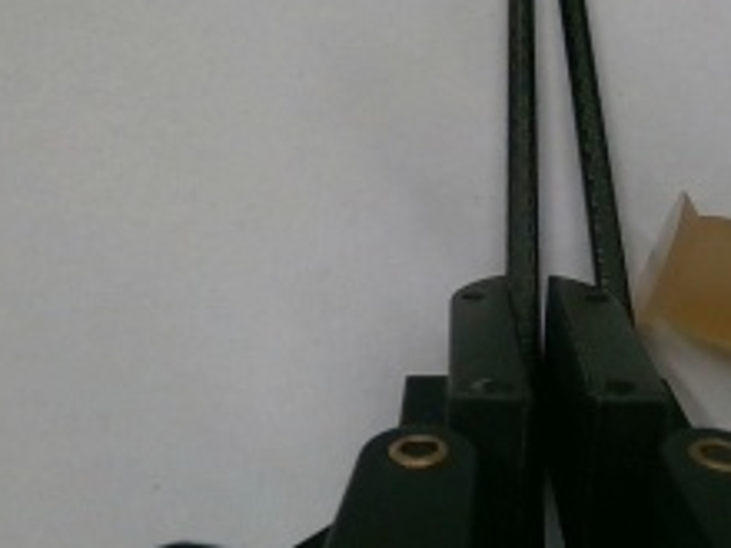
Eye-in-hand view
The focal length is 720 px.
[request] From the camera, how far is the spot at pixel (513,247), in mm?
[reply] 111 millimeters
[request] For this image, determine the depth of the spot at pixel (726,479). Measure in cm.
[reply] 6.1 centimeters
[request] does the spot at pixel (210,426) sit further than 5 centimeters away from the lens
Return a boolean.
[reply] True
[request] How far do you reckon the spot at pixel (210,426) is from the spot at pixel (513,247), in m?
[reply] 0.054 meters
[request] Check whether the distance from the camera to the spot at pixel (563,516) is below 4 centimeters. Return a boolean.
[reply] False
